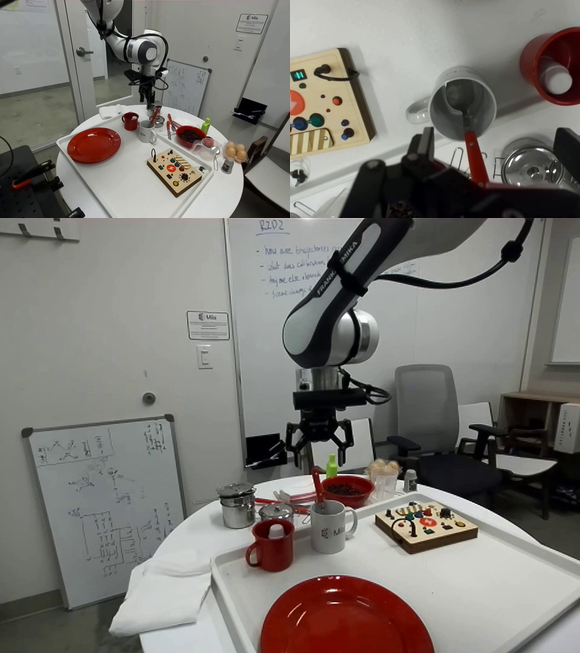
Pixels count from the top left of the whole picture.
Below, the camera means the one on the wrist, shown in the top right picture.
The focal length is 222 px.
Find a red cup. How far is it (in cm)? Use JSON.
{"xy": [578, 66], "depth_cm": 31.0}
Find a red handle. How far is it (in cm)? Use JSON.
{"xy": [474, 157], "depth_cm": 22.8}
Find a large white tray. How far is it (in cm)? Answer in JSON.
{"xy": [393, 39], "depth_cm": 33.4}
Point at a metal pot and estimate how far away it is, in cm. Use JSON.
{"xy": [533, 169], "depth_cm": 34.1}
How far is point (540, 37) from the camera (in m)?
0.30
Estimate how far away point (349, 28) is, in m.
0.33
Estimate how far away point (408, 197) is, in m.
0.12
